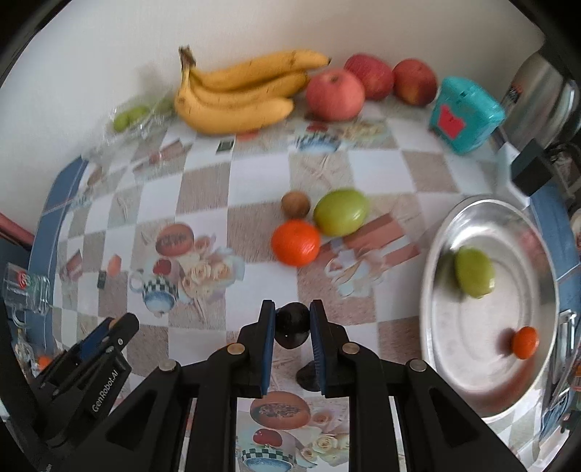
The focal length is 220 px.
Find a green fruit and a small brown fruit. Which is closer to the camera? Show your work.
Green fruit: at (474, 272), depth ~ 14.4 cm
Small brown fruit: at (296, 204), depth ~ 18.9 cm
Compare the depths: 14.4 < 18.9
Answer: green fruit
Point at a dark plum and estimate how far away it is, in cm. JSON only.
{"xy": [291, 323], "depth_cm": 11.8}
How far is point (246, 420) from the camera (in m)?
0.15
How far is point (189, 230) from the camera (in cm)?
22.0
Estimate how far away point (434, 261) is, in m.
0.15
